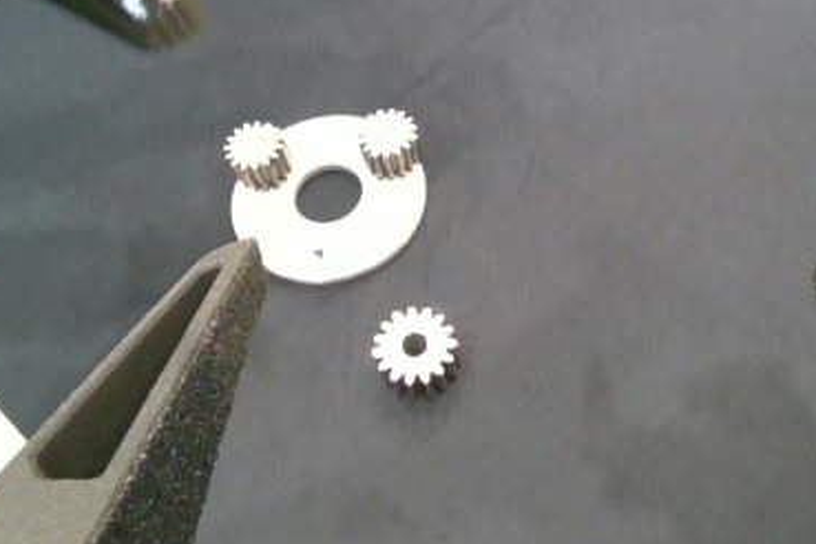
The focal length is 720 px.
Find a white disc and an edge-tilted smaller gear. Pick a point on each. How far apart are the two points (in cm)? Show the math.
White disc: at (335, 250), depth: about 48.6 cm
Edge-tilted smaller gear: at (388, 129), depth: about 48.8 cm
Offset in the image plane: about 9.0 cm
Depth offset = 48.8 - 48.6 = 0.2 cm
Straight-line distance = sqrt(offset in the image plane^2 + depth offset^2) = sqrt(9.0^2 + 0.2^2) = 9.0 cm
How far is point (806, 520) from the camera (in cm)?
40.3
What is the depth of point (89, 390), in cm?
8.8
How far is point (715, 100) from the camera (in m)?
0.532
